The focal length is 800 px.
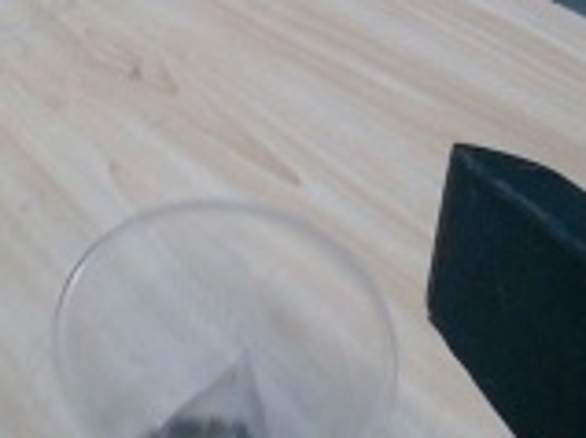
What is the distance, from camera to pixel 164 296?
0.202 meters

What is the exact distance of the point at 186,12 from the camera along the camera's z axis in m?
0.396

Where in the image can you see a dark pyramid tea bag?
(215, 436)

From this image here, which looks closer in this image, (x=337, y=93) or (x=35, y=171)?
(x=35, y=171)

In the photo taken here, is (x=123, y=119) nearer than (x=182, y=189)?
No

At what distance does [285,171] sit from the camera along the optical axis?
1.092 ft

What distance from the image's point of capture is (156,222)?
0.187 metres

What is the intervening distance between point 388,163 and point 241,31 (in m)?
0.104

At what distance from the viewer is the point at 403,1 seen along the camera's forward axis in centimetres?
42.6

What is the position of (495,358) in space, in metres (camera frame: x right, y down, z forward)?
(0.022, 0.015, 0.096)

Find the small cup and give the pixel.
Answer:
(226, 388)

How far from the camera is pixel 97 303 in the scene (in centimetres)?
17.9

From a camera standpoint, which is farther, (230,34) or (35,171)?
(230,34)

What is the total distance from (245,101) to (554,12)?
178 millimetres

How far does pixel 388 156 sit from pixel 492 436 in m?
0.122

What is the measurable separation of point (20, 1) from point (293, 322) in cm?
26.2

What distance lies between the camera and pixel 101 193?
309 mm

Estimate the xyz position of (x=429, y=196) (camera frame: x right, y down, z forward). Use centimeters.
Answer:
(5.2, -0.9, 33.6)

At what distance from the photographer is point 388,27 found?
409 millimetres
